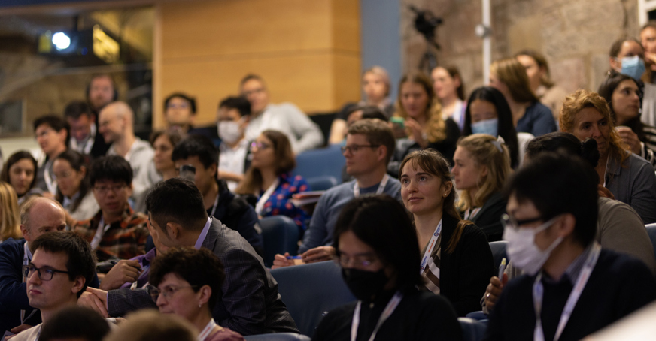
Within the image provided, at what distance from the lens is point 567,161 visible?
3103 millimetres

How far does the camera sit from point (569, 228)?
3060 mm

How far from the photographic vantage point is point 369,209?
3529 mm

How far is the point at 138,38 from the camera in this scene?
609 inches

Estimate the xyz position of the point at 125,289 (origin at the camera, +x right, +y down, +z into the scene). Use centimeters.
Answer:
(-78, 46, 483)

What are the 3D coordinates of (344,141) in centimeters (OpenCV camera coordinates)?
(13, -23, 991)

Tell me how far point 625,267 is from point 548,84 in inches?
270

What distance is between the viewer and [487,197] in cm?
593

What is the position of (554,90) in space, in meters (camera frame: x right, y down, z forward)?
(1.74, -0.62, 9.70)

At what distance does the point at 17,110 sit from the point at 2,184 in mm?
8705

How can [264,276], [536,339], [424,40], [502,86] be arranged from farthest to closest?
[424,40]
[502,86]
[264,276]
[536,339]

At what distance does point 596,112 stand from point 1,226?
3.18m

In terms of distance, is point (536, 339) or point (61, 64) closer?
point (536, 339)

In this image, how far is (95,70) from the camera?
15480 mm

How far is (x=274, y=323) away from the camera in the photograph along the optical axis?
180 inches

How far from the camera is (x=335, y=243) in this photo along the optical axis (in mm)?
3654

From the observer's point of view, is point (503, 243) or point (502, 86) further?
point (502, 86)

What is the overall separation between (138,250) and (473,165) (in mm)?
1835

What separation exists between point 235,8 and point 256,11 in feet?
0.87

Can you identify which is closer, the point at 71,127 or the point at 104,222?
the point at 104,222

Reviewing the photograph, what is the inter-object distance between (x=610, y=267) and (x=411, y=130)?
5662 millimetres

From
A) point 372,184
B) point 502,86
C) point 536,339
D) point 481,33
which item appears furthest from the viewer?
point 481,33

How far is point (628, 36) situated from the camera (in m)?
8.97
